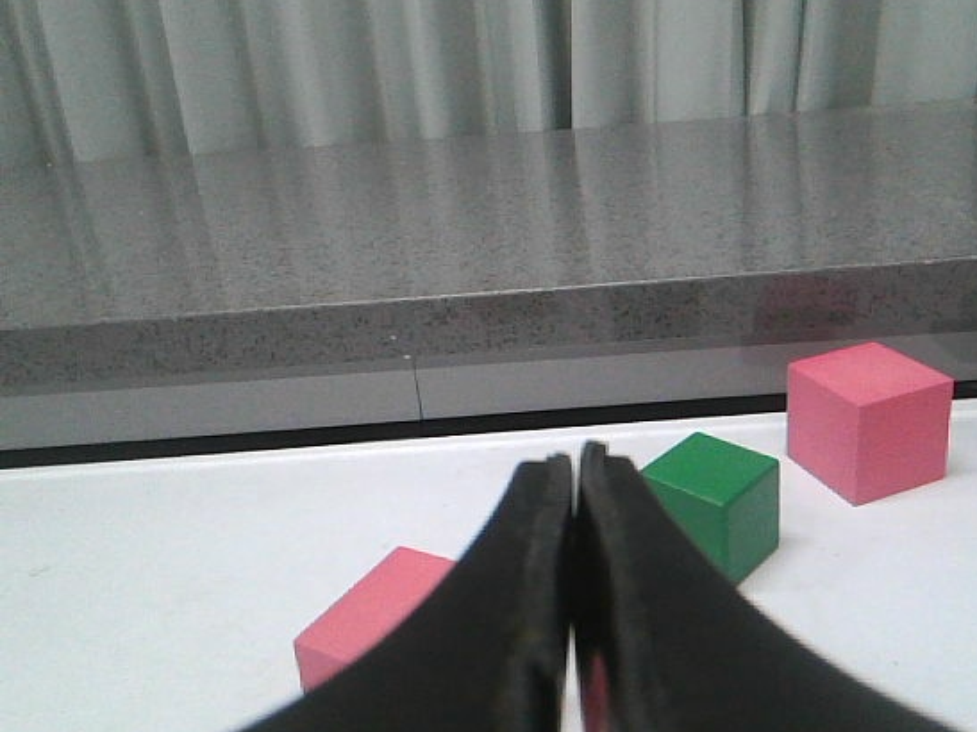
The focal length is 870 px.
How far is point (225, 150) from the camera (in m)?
1.17
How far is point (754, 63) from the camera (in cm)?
110.3
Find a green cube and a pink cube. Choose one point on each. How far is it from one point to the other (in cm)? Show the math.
Green cube: at (717, 486), depth ≈ 39.7 cm
Pink cube: at (867, 413), depth ≈ 43.9 cm
Difference in the image plane ≈ 8.6 cm
Depth difference = 43.9 − 39.7 = 4.2 cm
Distance = √(difference in the image plane² + depth difference²) = √(8.6² + 4.2²) = 9.6 cm
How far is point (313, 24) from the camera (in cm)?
107.6
